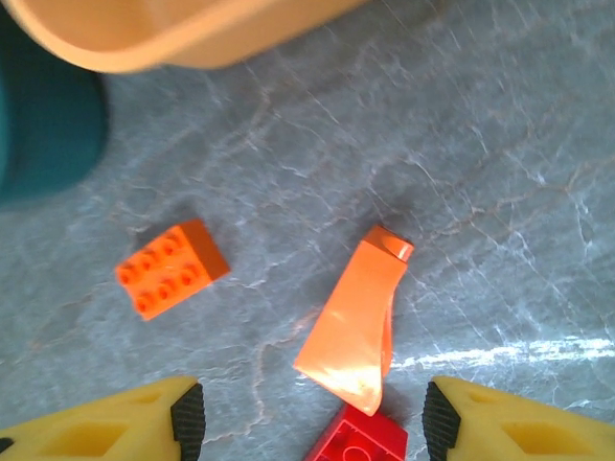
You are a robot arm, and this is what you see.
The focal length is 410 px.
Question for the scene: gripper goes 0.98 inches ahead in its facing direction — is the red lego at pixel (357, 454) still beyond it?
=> Yes
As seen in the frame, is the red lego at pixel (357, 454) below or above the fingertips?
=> Below
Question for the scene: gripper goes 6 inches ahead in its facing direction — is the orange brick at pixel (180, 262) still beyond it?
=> No
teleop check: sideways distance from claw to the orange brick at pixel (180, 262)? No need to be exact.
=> Left: 6 centimetres
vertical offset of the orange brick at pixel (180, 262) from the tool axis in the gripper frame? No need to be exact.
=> Down: 2 centimetres
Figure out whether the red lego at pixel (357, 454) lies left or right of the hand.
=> Right
